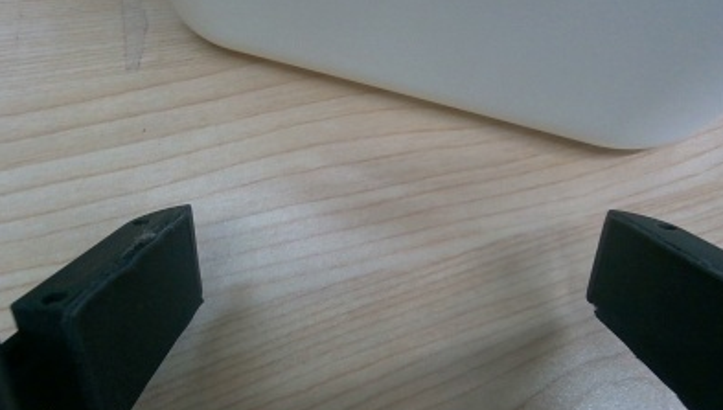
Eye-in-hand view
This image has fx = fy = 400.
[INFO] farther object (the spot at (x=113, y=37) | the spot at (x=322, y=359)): the spot at (x=113, y=37)
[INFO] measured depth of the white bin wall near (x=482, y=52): 10.9 cm
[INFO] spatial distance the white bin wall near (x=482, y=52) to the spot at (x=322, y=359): 9.2 cm
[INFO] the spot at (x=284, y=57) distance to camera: 13.1 cm
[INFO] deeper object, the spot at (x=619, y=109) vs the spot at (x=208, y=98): the spot at (x=208, y=98)
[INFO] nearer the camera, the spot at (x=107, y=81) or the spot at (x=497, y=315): the spot at (x=497, y=315)
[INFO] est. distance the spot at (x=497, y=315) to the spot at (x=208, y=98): 11.3 cm
